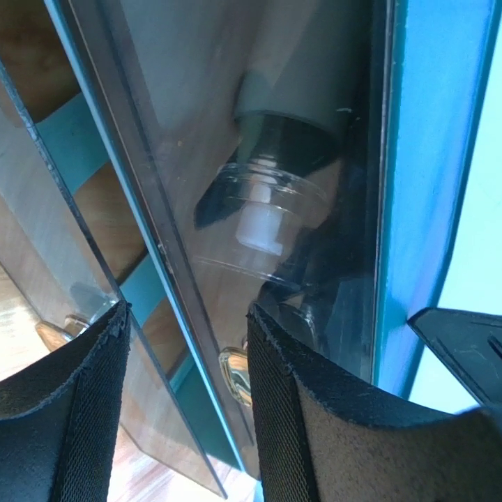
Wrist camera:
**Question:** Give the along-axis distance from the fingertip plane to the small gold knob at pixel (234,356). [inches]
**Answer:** ~0.6in

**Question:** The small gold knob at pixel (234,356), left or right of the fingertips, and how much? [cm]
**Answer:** 2.1cm to the right

